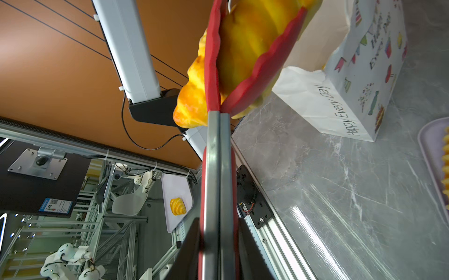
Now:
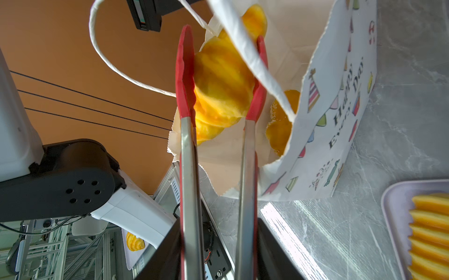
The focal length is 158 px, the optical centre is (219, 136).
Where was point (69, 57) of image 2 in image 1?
[171, 39]
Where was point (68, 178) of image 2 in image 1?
hidden
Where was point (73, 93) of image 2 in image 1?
[166, 66]
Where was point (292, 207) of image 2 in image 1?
[335, 158]
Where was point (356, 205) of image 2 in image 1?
[395, 146]
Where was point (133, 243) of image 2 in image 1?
[176, 207]
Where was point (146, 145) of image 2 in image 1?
hidden
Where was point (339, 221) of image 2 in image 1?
[379, 161]
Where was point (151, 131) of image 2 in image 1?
hidden
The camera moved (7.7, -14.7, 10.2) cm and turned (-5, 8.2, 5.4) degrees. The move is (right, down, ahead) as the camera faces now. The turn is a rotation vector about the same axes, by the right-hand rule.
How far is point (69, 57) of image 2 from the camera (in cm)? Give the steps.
In image 1: (171, 39)
Lens distortion: small, but non-square pixels can throw off triangulation
Depth ≈ 33.5 cm
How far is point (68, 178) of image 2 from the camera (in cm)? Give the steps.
In image 1: hidden, so can't triangulate
Depth ≈ 17.3 cm
